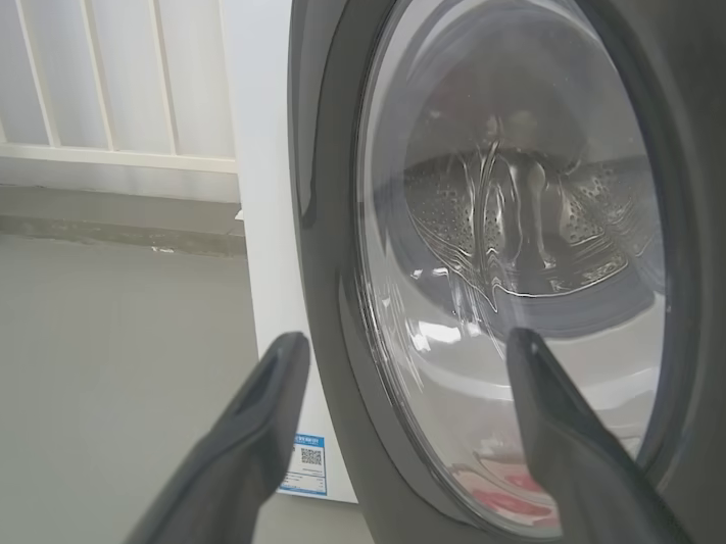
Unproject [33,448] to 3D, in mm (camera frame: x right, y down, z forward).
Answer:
(-461, 248, 708)

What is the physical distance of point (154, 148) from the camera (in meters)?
1.325

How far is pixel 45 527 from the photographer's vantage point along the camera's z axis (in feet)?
1.948

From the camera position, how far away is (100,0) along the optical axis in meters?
1.179

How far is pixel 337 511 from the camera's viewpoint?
0.637m

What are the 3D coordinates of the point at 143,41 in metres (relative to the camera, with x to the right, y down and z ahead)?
(-0.505, -0.534, 1.203)

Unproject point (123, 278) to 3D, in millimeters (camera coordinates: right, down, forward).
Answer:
(-543, 15, 1171)

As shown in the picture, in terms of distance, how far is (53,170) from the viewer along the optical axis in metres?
1.414

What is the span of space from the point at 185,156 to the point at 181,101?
133 millimetres

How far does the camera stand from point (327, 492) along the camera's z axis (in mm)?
648

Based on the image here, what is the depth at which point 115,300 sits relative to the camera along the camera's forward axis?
1075 millimetres

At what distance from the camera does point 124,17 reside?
1.187 metres

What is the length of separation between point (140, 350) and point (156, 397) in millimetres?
141

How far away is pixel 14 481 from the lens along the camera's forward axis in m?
0.656
